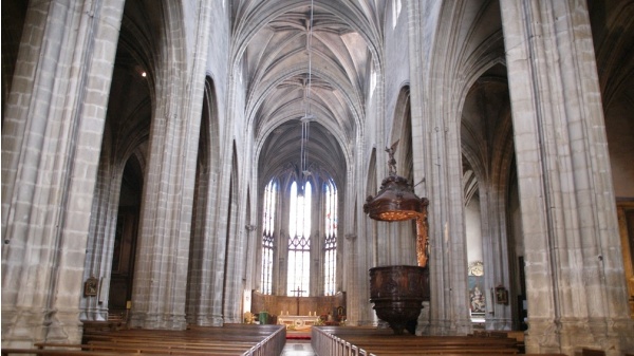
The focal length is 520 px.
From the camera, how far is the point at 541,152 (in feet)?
22.9

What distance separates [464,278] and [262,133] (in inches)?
859

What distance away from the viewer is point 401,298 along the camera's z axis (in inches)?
470

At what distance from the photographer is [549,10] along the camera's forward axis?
287 inches

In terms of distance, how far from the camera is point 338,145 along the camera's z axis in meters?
36.3

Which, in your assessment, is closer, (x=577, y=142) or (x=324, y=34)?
(x=577, y=142)

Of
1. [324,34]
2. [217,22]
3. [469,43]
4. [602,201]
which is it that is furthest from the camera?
[324,34]

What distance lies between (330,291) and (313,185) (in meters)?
8.71

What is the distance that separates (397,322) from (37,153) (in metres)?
8.88

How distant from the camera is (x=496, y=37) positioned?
14.6m

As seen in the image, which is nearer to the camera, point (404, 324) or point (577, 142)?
point (577, 142)

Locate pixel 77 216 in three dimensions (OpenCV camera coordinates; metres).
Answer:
(-3.19, 0.51, 6.92)

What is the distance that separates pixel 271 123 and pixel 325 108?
357cm

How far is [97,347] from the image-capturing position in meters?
5.69

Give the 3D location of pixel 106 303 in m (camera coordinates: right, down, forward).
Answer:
(-8.31, 4.95, 20.42)

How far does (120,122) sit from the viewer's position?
20266mm

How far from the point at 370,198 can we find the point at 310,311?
27.6 metres

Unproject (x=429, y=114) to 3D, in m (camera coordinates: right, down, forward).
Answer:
(2.93, -1.65, 13.52)

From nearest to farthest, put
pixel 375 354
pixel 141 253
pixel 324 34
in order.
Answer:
pixel 375 354 < pixel 141 253 < pixel 324 34

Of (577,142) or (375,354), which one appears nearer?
(375,354)

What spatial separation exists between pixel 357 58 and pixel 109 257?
15.0 m

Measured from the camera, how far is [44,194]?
658 centimetres

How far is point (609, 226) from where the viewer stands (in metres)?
6.38
